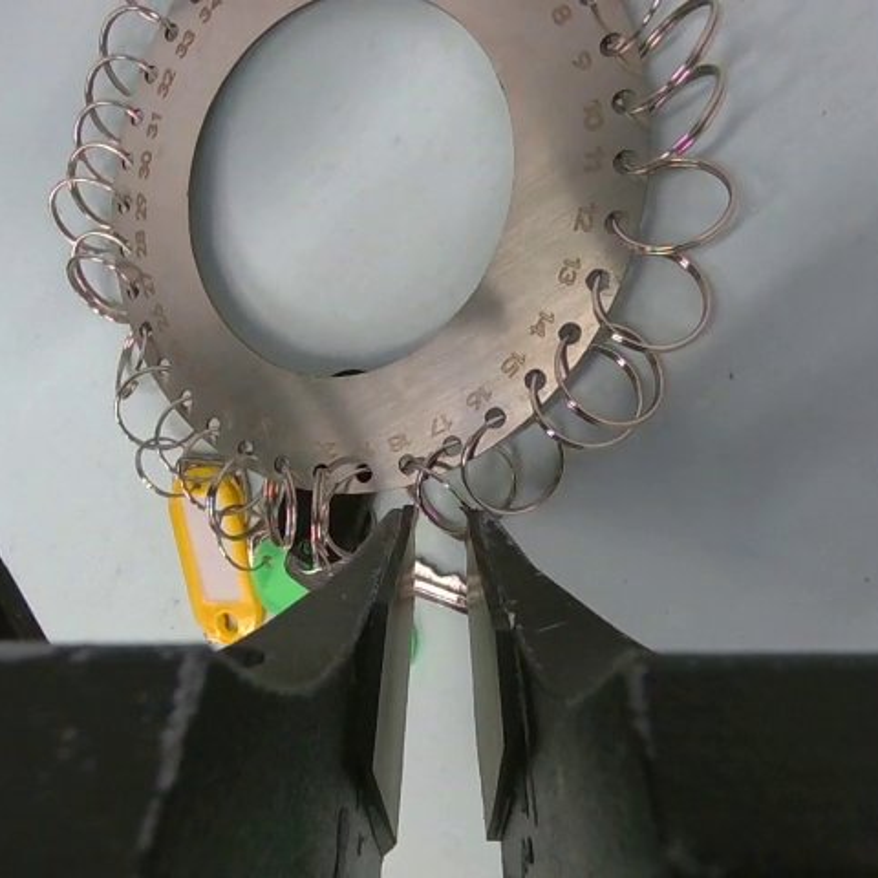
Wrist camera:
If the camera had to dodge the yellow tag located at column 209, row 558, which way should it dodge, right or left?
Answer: Right.
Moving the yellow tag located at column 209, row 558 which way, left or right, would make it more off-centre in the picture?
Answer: Left.
